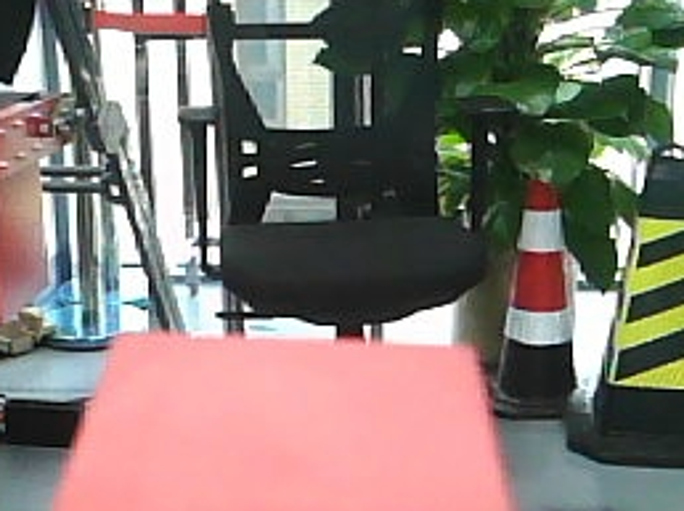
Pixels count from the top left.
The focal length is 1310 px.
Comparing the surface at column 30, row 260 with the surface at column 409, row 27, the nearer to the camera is the surface at column 30, row 260.
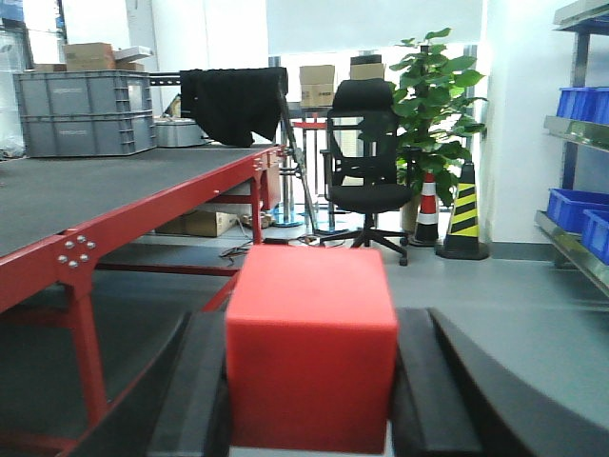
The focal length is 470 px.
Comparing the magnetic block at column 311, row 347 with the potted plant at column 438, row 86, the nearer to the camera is the magnetic block.
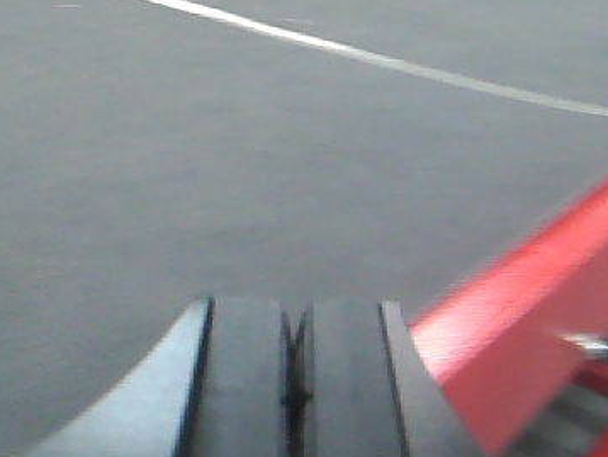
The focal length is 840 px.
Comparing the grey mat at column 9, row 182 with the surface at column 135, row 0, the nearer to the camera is the grey mat at column 9, row 182.
